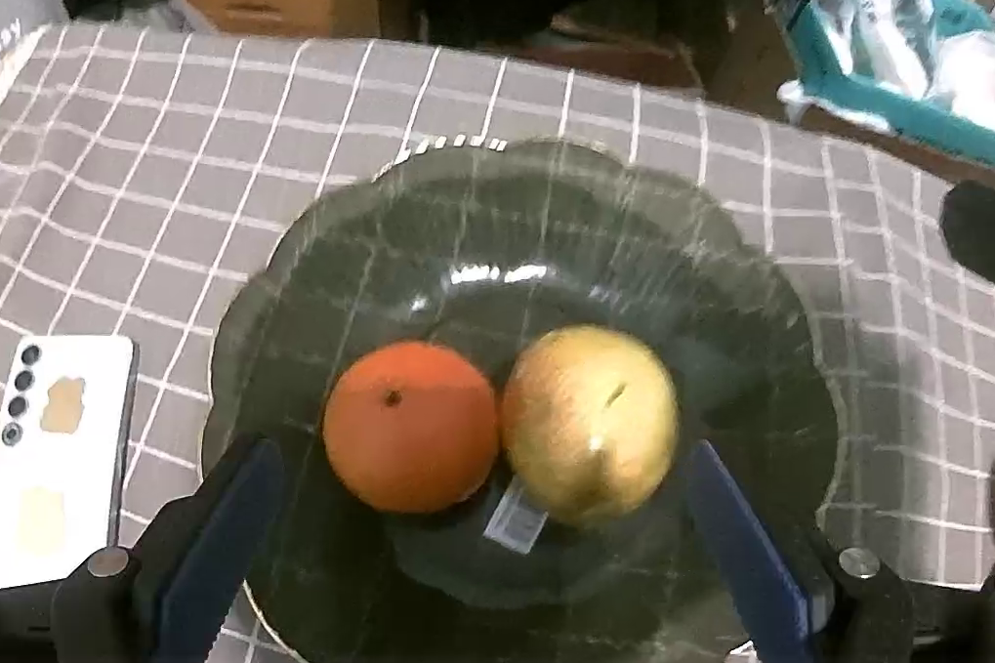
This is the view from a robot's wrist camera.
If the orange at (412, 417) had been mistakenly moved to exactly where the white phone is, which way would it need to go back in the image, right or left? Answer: right
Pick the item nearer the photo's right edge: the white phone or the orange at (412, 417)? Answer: the orange
